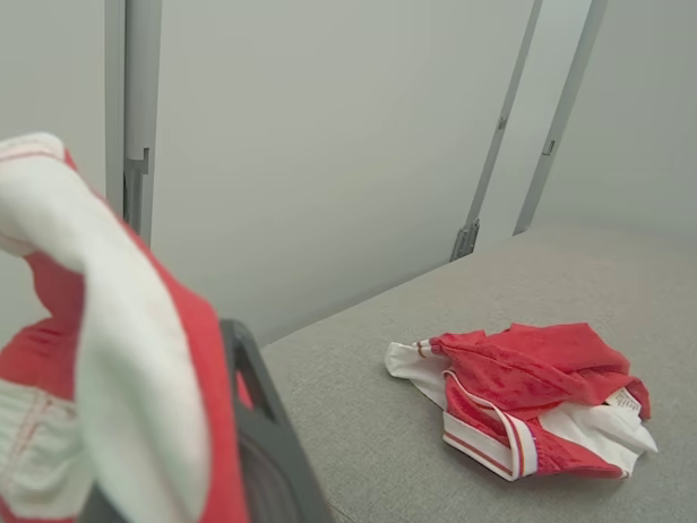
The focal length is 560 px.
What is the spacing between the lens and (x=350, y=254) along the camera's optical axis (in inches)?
47.29

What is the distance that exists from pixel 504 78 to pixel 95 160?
1.077 m

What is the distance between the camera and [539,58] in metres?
1.457

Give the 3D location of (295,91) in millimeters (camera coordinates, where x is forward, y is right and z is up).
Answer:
(881, -82, 263)

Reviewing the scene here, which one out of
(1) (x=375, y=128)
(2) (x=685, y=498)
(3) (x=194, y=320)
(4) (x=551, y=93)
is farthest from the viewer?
(4) (x=551, y=93)

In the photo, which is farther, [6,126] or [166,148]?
[166,148]

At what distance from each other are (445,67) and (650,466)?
895mm

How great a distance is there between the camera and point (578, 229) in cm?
123.7

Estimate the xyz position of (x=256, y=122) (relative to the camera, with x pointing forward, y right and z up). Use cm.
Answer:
(83.5, -13.6, 20.7)

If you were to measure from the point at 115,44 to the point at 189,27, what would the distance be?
0.104 meters

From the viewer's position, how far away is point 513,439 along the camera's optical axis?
0.439 m

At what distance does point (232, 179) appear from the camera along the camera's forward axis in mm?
839

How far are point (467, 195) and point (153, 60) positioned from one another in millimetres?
1045

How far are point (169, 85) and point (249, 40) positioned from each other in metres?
0.143

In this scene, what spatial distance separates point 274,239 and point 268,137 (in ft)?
0.616

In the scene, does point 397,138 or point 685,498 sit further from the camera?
point 397,138

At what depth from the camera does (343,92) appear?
0.975 metres

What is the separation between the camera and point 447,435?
470mm

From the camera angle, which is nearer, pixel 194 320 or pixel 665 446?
pixel 194 320

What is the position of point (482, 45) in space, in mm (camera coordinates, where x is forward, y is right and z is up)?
(1296, 274, 455)

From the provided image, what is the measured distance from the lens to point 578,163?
147.8 centimetres

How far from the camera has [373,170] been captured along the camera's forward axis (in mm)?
1148

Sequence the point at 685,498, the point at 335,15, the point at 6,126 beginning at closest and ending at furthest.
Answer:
1. the point at 685,498
2. the point at 6,126
3. the point at 335,15
